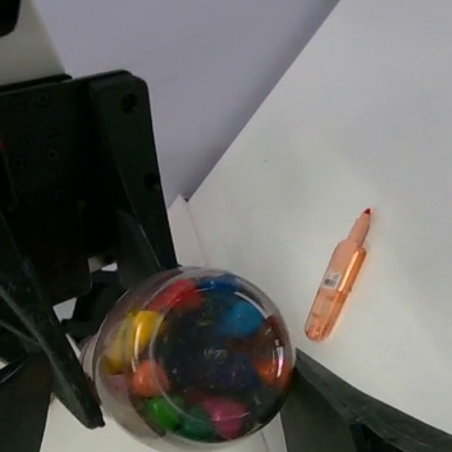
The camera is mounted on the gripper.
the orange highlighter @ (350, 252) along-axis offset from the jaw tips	20.0 centimetres
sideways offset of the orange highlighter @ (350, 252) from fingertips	Right by 14.0 centimetres
